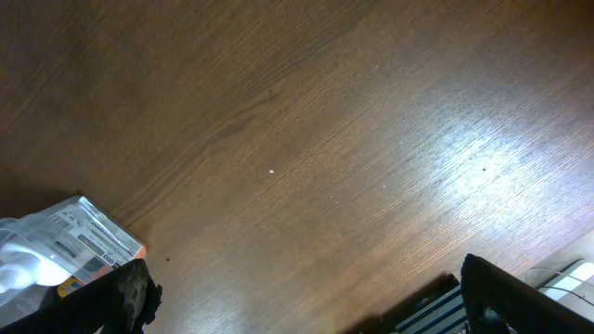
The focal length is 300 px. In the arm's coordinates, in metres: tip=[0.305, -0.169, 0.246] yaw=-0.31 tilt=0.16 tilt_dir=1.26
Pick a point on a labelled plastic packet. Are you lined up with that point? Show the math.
Labelled plastic packet: at (70, 245)
Spot straight below the gripper: (295, 137)
Error right in the picture ≈ -0.223 m
Error up in the picture ≈ -0.098 m
Picture right, in the arm's axes = (cos(yaw), sin(yaw)) = (cos(-0.31), sin(-0.31)) = (0.952, -0.305)
Picture up, in the arm's axes = (-sin(yaw), cos(yaw)) = (0.305, 0.952)
Move = error right * picture right + error up * picture up = -0.223 * (0.952, -0.305) + (-0.098) * (0.305, 0.952) = (-0.242, -0.025) m
Target = tip + move = (0.305, -0.169) + (-0.242, -0.025) = (0.063, -0.194) m
Length of the move = sqrt((-0.242)^2 + (-0.025)^2) = 0.243 m
Lined up (within 0.02 m)? 0.243 >= 0.02, so no
